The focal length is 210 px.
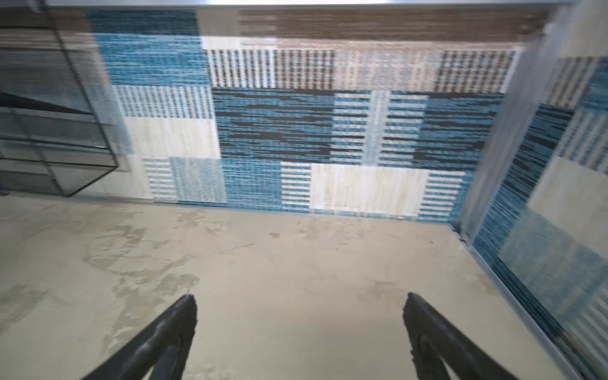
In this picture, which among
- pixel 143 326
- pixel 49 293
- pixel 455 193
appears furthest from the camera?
pixel 455 193

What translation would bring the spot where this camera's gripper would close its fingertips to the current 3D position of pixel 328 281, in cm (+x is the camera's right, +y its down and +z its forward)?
(4.6, 9.1, 25.0)

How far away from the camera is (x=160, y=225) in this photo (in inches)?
17.84

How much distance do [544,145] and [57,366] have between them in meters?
0.715

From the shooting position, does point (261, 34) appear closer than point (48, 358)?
No

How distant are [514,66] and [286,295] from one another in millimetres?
517

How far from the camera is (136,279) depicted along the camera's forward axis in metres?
0.341

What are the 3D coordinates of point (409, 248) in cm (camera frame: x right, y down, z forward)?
(20.8, 10.9, 40.9)

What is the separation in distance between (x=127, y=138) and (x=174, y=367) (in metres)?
0.574

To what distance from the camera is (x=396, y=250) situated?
15.85 inches

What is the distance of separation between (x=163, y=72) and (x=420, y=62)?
1.598ft

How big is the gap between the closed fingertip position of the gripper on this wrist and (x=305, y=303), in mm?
242

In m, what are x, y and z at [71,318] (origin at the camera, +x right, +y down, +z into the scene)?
(-0.308, 0.166, 0.288)

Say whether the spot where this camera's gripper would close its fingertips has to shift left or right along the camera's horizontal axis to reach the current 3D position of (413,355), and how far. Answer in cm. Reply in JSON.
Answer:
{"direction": "right", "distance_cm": 4.7}

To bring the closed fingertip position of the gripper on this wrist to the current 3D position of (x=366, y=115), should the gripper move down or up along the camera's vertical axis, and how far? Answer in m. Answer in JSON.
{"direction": "up", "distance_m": 0.184}

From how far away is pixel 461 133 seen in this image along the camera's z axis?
1.373 feet

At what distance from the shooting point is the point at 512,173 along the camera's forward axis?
1.280 feet

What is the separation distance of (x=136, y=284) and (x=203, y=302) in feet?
0.391

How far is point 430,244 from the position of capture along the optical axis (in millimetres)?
417

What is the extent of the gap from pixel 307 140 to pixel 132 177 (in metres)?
0.449

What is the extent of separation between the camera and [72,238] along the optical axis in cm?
41.5

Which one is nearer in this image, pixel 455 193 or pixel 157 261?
pixel 157 261

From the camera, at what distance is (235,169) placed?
0.505m

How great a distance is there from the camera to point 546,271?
1.073 ft

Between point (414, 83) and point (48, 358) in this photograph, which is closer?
point (48, 358)

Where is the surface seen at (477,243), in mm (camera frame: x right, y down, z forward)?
(384, 114, 466)

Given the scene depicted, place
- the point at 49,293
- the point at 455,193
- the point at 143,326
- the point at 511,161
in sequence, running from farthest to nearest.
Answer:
the point at 455,193 > the point at 511,161 > the point at 49,293 > the point at 143,326
